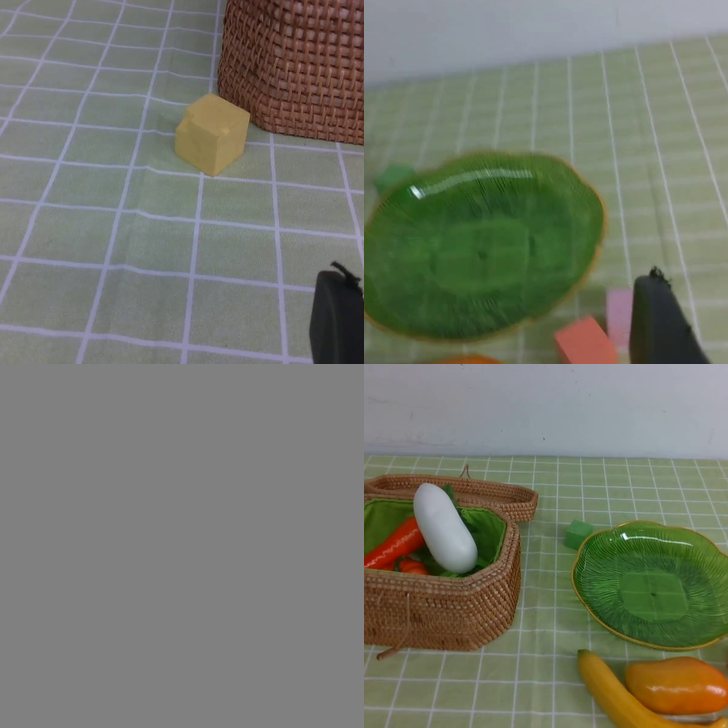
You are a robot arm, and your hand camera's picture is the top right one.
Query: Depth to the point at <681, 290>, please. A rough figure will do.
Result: 50 centimeters
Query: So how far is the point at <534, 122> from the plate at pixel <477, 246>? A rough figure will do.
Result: 22 centimeters
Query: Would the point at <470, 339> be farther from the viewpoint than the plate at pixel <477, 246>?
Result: no
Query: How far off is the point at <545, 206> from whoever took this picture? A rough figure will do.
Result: 59 centimeters
